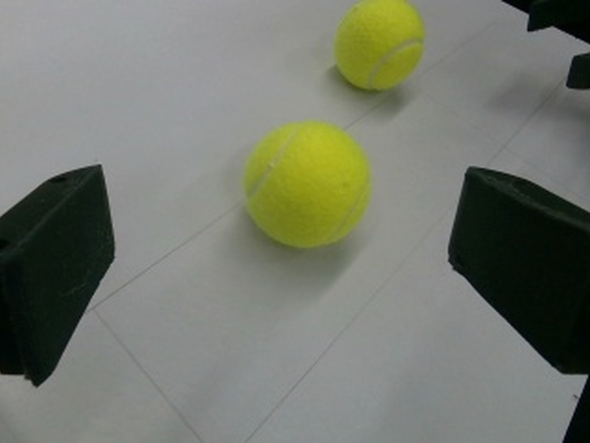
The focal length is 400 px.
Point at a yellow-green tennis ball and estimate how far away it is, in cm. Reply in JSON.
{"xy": [378, 41], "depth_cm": 27.8}
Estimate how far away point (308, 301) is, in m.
0.212
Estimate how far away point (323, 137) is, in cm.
19.2
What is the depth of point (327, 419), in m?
0.181
